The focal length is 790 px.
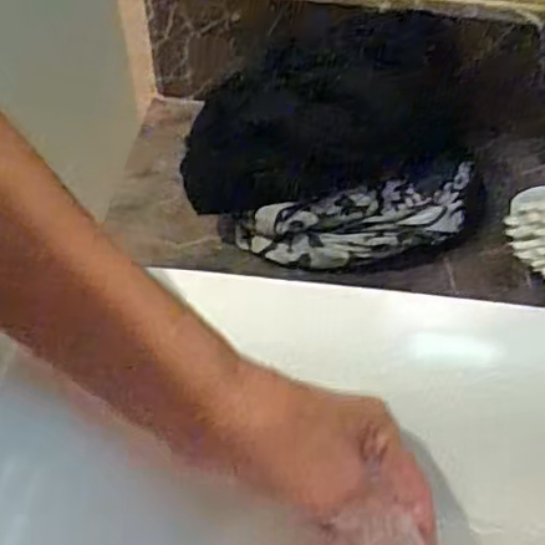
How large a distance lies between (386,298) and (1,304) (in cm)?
16.1

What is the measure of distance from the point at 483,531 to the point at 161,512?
13.7cm

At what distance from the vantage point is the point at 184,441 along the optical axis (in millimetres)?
317

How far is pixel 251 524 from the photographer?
320 millimetres

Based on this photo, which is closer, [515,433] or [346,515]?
[346,515]

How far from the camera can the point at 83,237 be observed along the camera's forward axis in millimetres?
279

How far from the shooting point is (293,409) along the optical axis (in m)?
0.28

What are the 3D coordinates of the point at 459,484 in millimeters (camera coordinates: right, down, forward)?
(82, 93, 340)

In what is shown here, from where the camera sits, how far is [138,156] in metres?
0.55

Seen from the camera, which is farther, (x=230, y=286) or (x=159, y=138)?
(x=159, y=138)

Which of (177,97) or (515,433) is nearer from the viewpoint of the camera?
(515,433)

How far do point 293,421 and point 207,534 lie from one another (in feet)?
0.23

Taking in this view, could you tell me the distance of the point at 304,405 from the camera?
28.6 centimetres

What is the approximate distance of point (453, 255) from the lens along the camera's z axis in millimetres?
473

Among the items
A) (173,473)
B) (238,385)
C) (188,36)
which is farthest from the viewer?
(188,36)

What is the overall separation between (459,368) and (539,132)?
8.14 inches

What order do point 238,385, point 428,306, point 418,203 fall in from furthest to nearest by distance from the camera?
point 418,203 > point 428,306 > point 238,385

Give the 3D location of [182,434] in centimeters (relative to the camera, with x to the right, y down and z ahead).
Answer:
(-3.6, 6.5, 31.6)

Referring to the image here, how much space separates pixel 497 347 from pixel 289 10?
267 millimetres

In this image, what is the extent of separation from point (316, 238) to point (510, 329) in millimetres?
150

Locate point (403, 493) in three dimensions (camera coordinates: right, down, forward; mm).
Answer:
(51, 86, 303)

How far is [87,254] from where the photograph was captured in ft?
0.92

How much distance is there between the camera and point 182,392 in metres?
0.28
